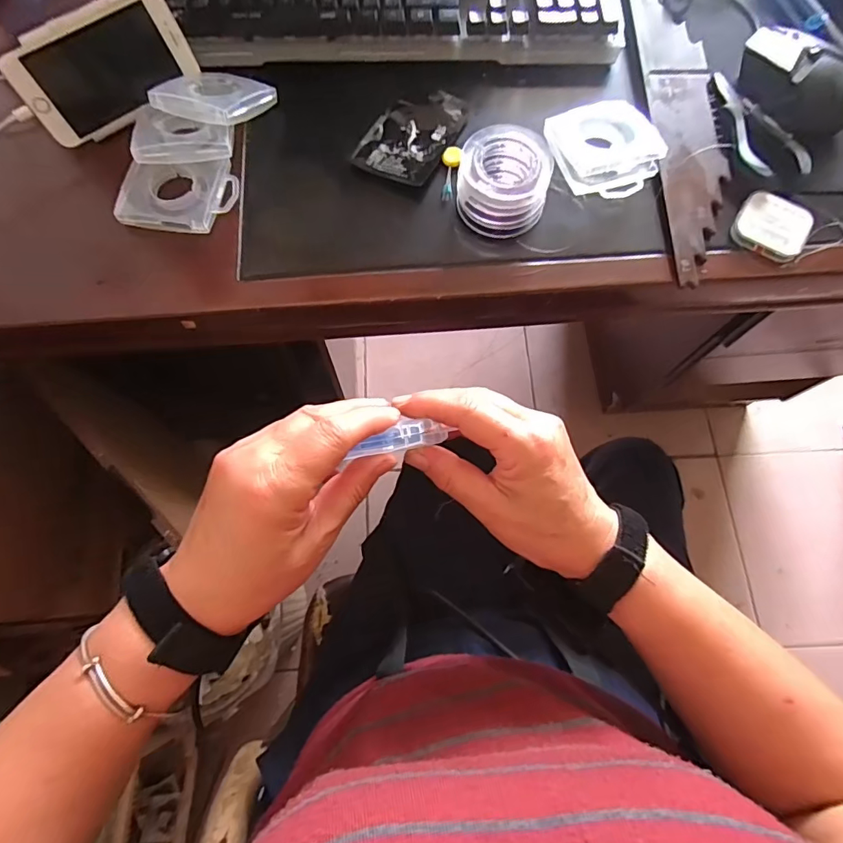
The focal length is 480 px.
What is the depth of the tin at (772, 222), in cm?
38.6
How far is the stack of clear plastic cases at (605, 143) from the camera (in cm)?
40.3
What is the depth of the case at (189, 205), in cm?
39.6
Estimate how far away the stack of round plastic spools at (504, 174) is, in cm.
38.3
